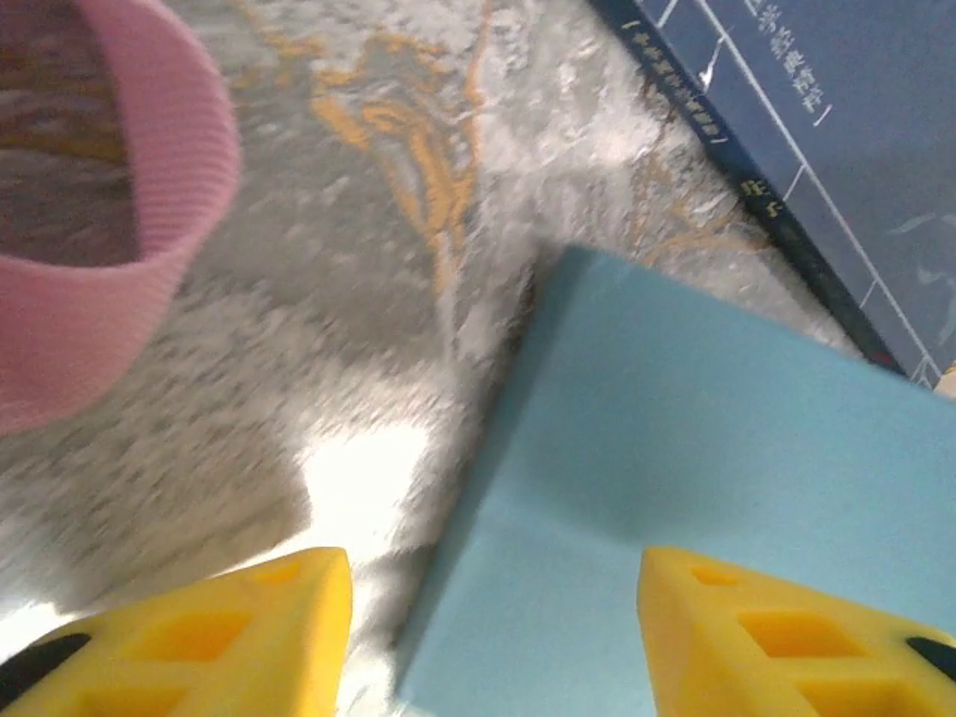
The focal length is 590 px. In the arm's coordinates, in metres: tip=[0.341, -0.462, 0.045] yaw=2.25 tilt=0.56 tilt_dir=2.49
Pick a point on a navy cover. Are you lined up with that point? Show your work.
Navy cover: at (807, 120)
Where the gripper would land: (427, 507)
Gap right in the picture ≈ 0.079 m
Gap up in the picture ≈ 0.071 m
Picture right, in the arm's axes = (cos(yaw), sin(yaw)) = (cos(2.25), sin(2.25)) = (-0.628, 0.778)
Picture up, in the arm's axes = (-sin(yaw), cos(yaw)) = (-0.778, -0.628)
Move = gap right × picture right + gap up × picture up = 0.079 × (-0.628, 0.778) + 0.071 × (-0.778, -0.628) = (-0.105, 0.017) m
Goal = tip + move = (0.341, -0.462) + (-0.105, 0.017) = (0.236, -0.445) m
Distance to move = √((-0.105)² + 0.017²) = 0.106 m
Lined up (within 0.02 m)? 0.106 ≥ 0.02, so no
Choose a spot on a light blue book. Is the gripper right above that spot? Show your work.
Light blue book: at (672, 492)
Where the gripper would land: (427, 507)
Gap right in the picture ≈ 0.035 m
Gap up in the picture ≈ 0.007 m
Picture right, in the arm's axes = (cos(yaw), sin(yaw)) = (cos(2.25), sin(2.25)) = (-0.628, 0.778)
Picture up, in the arm's axes = (-sin(yaw), cos(yaw)) = (-0.778, -0.628)
Move = gap right × picture right + gap up × picture up = 0.035 × (-0.628, 0.778) + 0.007 × (-0.778, -0.628) = (-0.027, 0.023) m
Goal = tip + move = (0.341, -0.462) + (-0.027, 0.023) = (0.314, -0.439) m
Distance to move = √((-0.027)² + 0.023²) = 0.035 m
Lined up (within 0.02 m)? 0.035 ≥ 0.02, so no
